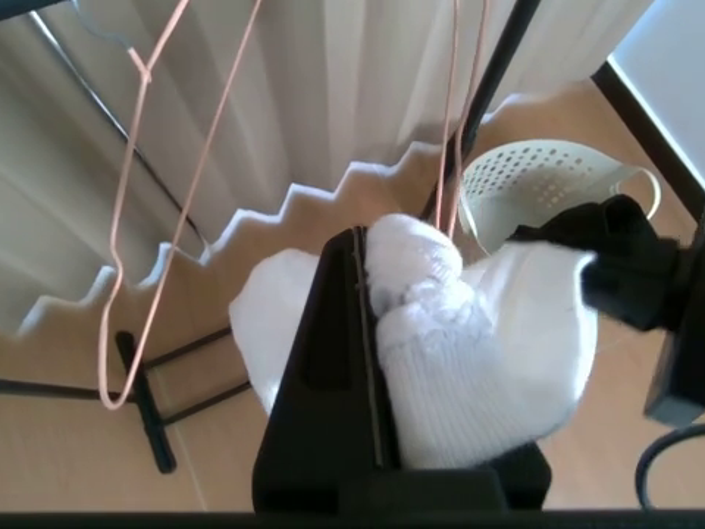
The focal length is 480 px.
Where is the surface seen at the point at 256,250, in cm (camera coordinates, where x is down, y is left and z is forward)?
(-4.3, 29.2, 144.3)

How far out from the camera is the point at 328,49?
92.2cm

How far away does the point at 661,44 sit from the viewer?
4.621ft

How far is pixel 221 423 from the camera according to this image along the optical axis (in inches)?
50.56

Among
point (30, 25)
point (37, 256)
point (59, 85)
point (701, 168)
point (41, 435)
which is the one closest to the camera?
point (30, 25)

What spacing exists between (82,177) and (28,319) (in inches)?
25.10

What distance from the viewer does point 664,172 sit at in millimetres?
1567

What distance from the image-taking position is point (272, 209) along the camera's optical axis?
1.411 metres

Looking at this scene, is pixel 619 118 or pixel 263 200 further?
pixel 619 118

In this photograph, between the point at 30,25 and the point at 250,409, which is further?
the point at 250,409

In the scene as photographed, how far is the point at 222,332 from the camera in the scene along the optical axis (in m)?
1.345

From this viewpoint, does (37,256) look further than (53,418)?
No

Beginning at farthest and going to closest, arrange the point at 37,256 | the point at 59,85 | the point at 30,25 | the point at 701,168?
the point at 701,168, the point at 37,256, the point at 59,85, the point at 30,25

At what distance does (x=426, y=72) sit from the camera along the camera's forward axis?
1204 millimetres

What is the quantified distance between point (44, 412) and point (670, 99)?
6.604 feet

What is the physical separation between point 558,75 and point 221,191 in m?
1.133

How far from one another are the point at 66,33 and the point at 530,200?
1.246 meters

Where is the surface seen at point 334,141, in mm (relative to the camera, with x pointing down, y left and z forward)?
(-319, 49, 1246)

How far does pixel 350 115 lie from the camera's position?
1.253 meters

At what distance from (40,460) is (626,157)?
6.422 feet

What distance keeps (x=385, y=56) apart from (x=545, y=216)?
713 millimetres

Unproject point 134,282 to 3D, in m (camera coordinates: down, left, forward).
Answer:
(0.052, 0.623, 1.346)

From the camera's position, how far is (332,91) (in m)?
1.052
